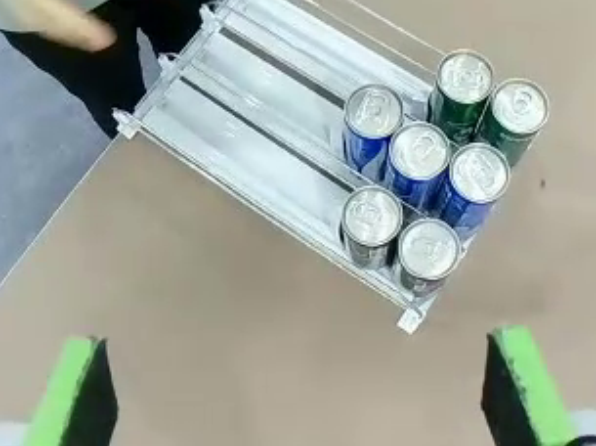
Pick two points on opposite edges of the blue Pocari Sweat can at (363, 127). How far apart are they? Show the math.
Real size ≈ 4.1 cm
Edges: (345, 120), (391, 138)
Apparent size = √((391 − 345)² + (138 − 120)²) = 49 px
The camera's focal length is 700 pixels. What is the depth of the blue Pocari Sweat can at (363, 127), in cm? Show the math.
Distance from the camera = focal length × real size ÷ apparent size = 700 × 4.1 ÷ 49 = 58.6 cm
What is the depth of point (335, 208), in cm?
70.5
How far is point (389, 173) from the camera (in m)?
0.610
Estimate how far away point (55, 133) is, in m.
1.745
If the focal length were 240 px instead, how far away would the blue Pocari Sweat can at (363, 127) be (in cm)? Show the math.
Distance from the camera = focal length × real size ÷ apparent size = 240 × 4.1 ÷ 49 = 20.1 cm
